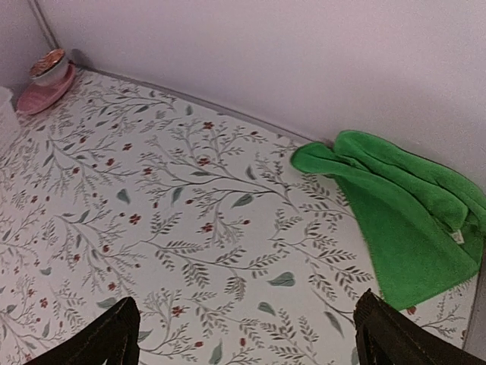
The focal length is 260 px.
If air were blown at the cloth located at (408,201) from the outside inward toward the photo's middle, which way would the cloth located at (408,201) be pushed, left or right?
left

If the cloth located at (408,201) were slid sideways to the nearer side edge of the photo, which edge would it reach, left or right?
right

